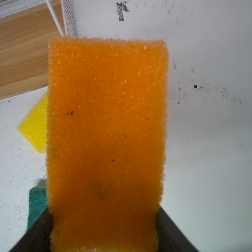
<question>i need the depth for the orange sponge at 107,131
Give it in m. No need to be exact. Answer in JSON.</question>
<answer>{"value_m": 0.08}</answer>
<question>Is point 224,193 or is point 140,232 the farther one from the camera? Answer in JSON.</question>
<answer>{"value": "point 224,193"}</answer>
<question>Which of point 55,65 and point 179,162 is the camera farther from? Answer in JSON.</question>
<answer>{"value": "point 179,162"}</answer>
